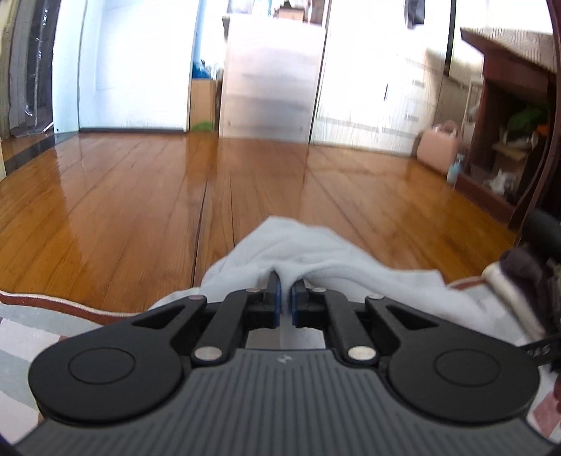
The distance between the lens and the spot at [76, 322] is 27.2 centimetres.
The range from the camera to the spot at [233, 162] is 89.9 centimetres.
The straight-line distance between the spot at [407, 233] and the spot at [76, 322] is 72.7 centimetres.
